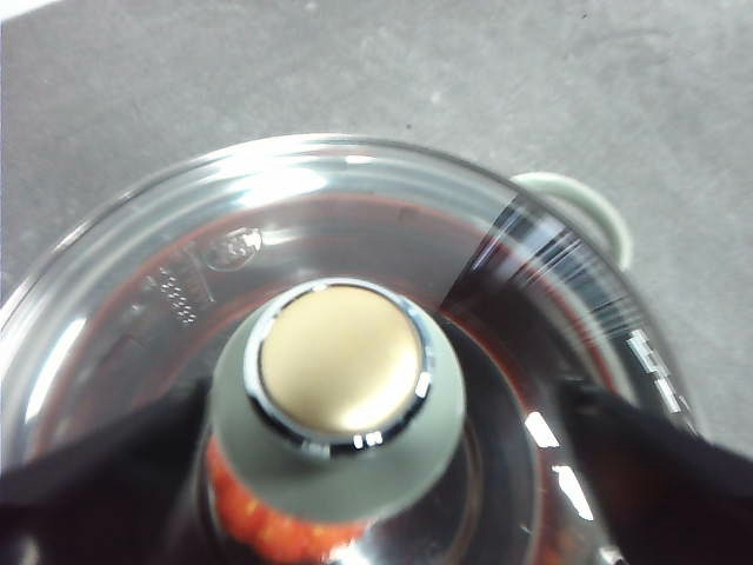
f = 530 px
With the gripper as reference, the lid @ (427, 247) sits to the right.
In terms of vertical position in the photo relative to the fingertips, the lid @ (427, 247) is further up.
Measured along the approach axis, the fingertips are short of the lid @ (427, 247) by 4.9 inches.
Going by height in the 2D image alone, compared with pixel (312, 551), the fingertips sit higher.
